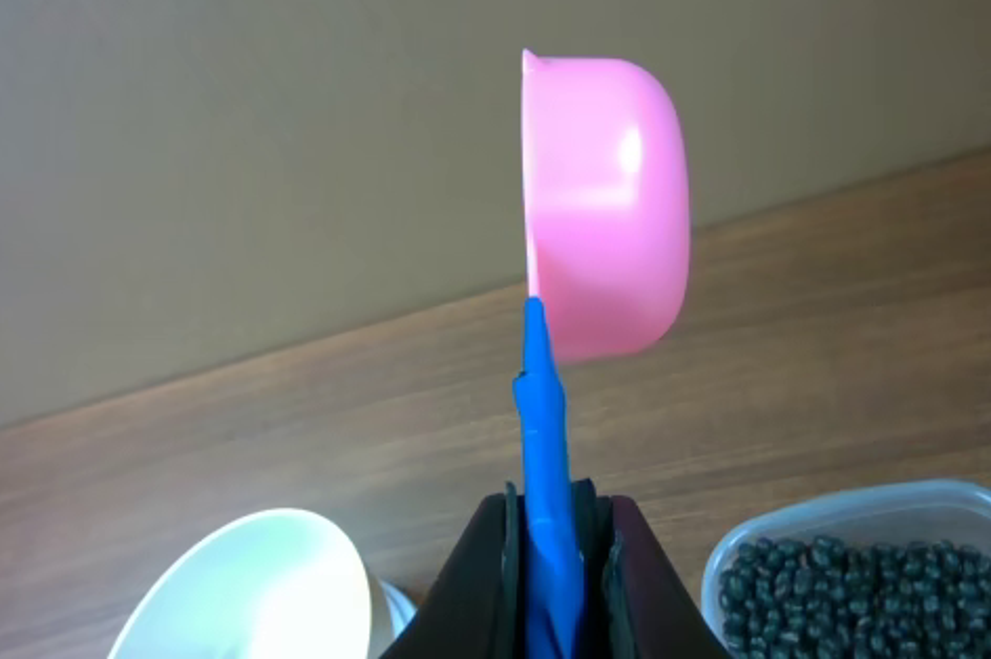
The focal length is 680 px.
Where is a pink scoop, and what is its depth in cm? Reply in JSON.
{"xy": [605, 166], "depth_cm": 12.7}
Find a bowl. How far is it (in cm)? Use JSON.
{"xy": [929, 511], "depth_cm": 33.7}
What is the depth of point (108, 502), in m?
0.607
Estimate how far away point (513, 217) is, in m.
0.582
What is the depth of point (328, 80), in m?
0.481
